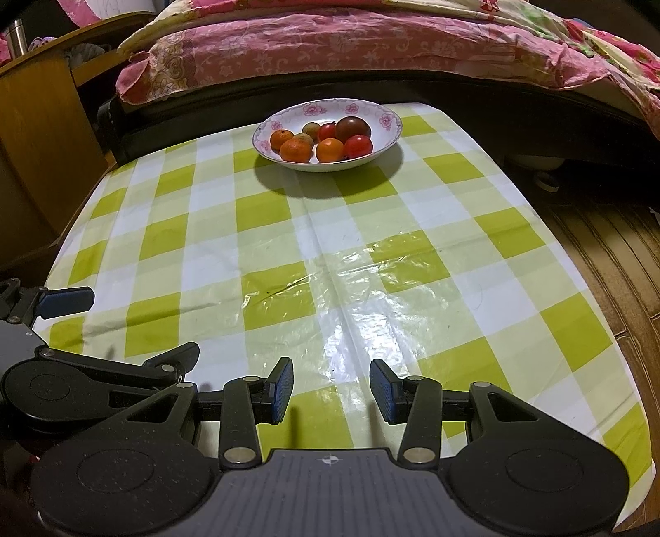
Input: What distance is the point near (x=310, y=129) from the camera at? Reply in plain English.
Output: I'd estimate 13 inches.
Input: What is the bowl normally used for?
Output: It is normally used for holding or serving food.
Input: Give me the depth of the point near (x=330, y=50). Reply in plain English.
Output: It's 13 inches away.
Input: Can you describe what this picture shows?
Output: A black gripper faces a table with a green and white checked cover and a floral-rimmed bowl of red, orange and dark round produce, with pink patterned bedding behind it.
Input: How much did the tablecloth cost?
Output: The photo can't tell.
Input: please estimate depth for point (x=320, y=283)
Reply in plain English.
Output: I'd say 9 inches.
Input: For this image, is the dark tomato near (x=353, y=127) less than 20 inches away from the camera? Answer yes or no.
Output: yes
